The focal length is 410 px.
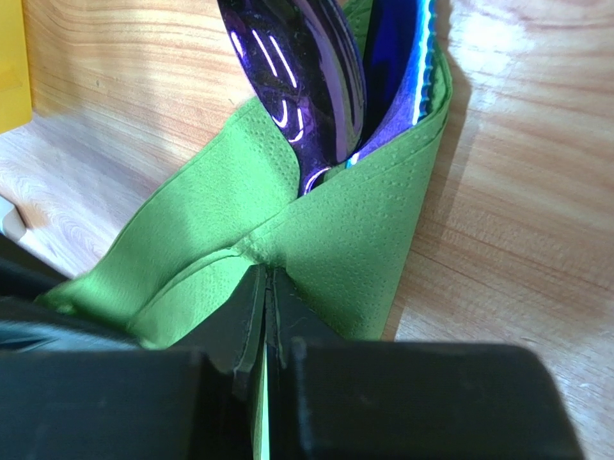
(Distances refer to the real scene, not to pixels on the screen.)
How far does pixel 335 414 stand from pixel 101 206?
240mm

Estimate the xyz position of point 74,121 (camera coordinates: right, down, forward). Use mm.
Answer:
(-122, -57, 204)

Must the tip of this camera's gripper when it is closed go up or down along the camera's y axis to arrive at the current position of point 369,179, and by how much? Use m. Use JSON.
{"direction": "up", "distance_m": 0.028}

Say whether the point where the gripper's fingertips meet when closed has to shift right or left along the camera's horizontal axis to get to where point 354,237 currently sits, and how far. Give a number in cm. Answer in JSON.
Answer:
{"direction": "right", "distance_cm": 2.7}

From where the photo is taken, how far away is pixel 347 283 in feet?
0.385

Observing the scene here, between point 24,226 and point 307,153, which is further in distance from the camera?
point 24,226

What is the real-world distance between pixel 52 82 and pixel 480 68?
206 millimetres

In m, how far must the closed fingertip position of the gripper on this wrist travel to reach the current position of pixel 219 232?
0.023

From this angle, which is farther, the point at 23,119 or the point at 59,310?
the point at 23,119

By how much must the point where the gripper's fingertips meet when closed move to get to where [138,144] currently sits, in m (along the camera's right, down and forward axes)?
(-0.058, -0.054, 0.024)

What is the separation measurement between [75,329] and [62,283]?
0.022 m

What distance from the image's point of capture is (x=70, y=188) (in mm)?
255

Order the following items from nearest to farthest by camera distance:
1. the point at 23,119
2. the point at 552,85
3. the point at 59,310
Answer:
the point at 552,85 < the point at 59,310 < the point at 23,119

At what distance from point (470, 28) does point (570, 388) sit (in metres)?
0.083

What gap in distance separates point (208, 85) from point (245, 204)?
0.131ft

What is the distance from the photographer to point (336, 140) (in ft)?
0.318

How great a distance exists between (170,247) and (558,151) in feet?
0.435

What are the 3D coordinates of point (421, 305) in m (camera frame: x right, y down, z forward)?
(0.031, 0.021, 0.116)

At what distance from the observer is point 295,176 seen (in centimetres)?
11.8

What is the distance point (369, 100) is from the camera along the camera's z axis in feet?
0.302

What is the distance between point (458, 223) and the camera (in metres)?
0.098

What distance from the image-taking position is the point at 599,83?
71mm

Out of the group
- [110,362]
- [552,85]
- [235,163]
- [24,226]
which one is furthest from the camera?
[24,226]

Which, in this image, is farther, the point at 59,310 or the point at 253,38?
the point at 59,310

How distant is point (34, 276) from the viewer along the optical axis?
0.160 metres

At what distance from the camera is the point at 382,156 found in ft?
0.302

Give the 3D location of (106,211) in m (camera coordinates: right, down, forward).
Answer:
(-0.119, -0.011, 0.234)
